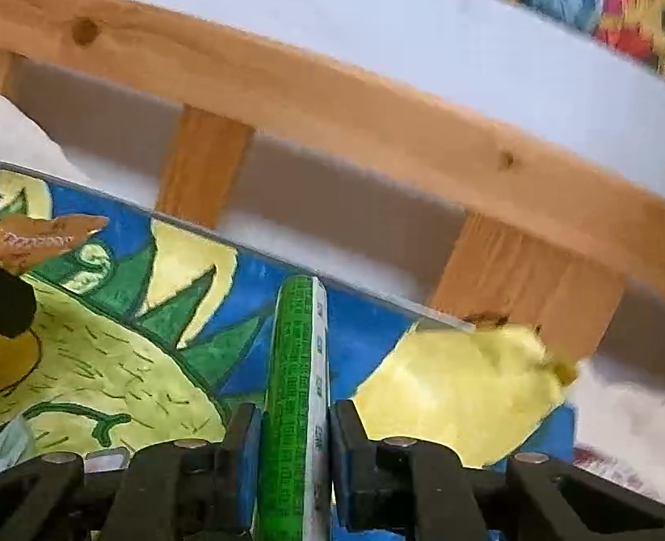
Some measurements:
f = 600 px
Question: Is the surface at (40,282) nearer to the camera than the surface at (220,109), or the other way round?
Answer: The surface at (40,282).

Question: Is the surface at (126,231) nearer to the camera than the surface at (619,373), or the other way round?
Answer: The surface at (126,231).

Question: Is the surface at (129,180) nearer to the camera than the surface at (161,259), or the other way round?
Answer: The surface at (161,259).

